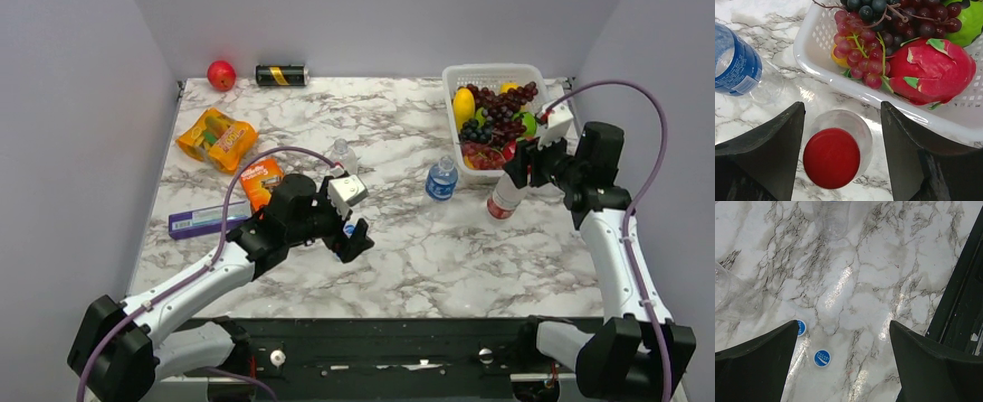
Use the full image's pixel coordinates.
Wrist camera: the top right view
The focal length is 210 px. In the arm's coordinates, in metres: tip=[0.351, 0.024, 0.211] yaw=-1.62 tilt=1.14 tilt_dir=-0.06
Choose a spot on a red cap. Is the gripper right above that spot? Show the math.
Red cap: at (832, 158)
Where the gripper would land: (843, 124)
Gap right in the picture: about -0.004 m
Gap up in the picture: about -0.031 m
Picture right, in the arm's axes = (cos(yaw), sin(yaw)) = (cos(-1.62), sin(-1.62)) = (-0.049, -0.999)
Picture up, in the arm's axes = (-sin(yaw), cos(yaw)) = (0.999, -0.049)
Move = gap right * picture right + gap up * picture up = -0.004 * (-0.049, -0.999) + (-0.031) * (0.999, -0.049) = (-0.031, 0.006) m
New position = tip + move = (0.351, 0.024) + (-0.031, 0.006) = (0.320, 0.030) m
Length of the move = sqrt((-0.031)^2 + 0.006^2) = 0.032 m
Lined up (within 0.02 m)? 0.032 >= 0.02, so no
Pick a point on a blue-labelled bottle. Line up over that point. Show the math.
Blue-labelled bottle: at (717, 59)
Where the gripper would land: (843, 124)
Gap right in the picture: about -0.110 m
Gap up in the picture: about 0.046 m
Picture right, in the arm's axes = (cos(yaw), sin(yaw)) = (cos(-1.62), sin(-1.62)) = (-0.049, -0.999)
Picture up, in the arm's axes = (-sin(yaw), cos(yaw)) = (0.999, -0.049)
Move = gap right * picture right + gap up * picture up = -0.110 * (-0.049, -0.999) + 0.046 * (0.999, -0.049) = (0.051, 0.108) m
New position = tip + move = (0.351, 0.024) + (0.051, 0.108) = (0.402, 0.132) m
Length of the move = sqrt(0.051^2 + 0.108^2) = 0.119 m
Lined up already (within 0.02 m)? 0.119 >= 0.02, so no
